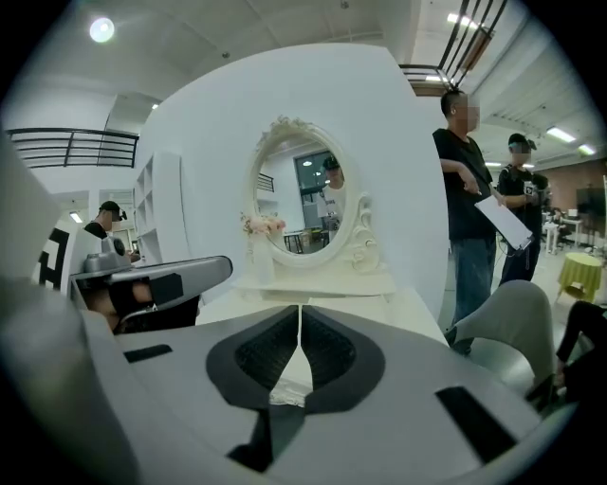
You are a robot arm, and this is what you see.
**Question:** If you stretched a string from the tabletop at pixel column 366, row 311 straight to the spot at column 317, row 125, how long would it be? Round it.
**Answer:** 0.72 m

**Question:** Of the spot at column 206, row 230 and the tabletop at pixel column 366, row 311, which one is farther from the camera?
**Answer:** the spot at column 206, row 230

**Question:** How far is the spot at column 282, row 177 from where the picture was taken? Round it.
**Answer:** 0.67 m

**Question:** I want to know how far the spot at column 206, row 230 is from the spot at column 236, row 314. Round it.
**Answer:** 0.66 m

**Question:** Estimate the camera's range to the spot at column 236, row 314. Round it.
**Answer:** 0.55 m

